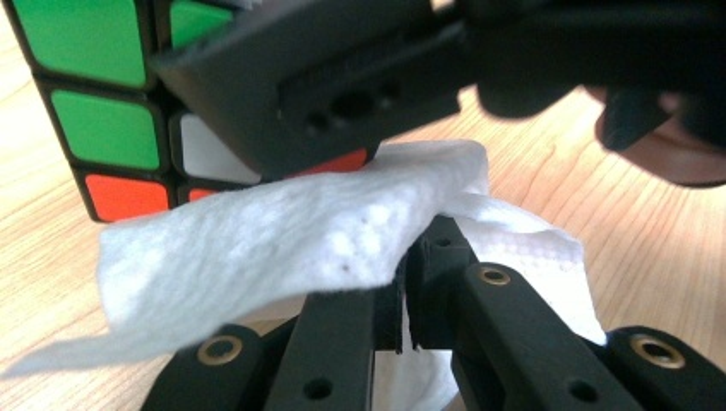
The depth of the cube at (93, 112) is 2.0 in.
In terms of distance to the camera, between the spot at pixel (55, 216) and the spot at pixel (696, 180) the larger belongs to the spot at pixel (55, 216).
The scene depth at the spot at pixel (247, 379) is 2.3 in.
The camera sees the spot at pixel (324, 291) at a depth of 3.1 in.
Between the spot at pixel (103, 29) and the cube at (93, 112), the distance is 0.5 in.
Taking the spot at pixel (103, 29) as the reference, the spot at pixel (630, 271) is farther away by 6.1 in.
The scene depth at the spot at pixel (38, 276) is 5.5 in.
The distance separating the spot at pixel (630, 271) and the spot at pixel (696, 180) is roughly 5.4 in.
